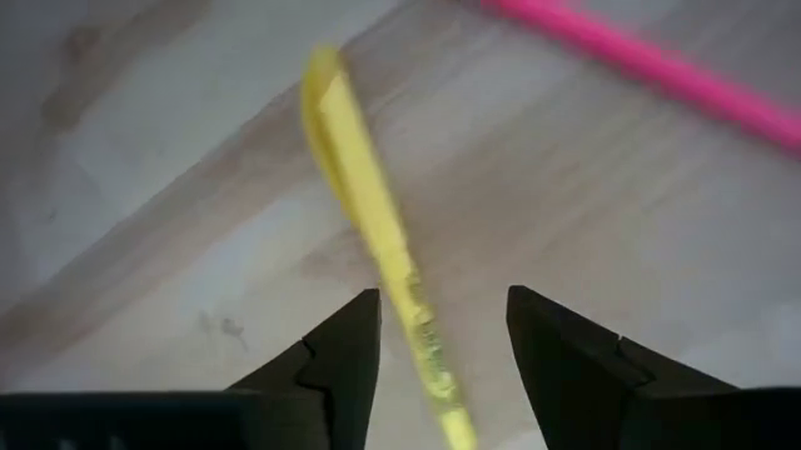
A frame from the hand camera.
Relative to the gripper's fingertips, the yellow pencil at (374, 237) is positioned 19 mm to the left, 12 mm up and 14 mm forward.
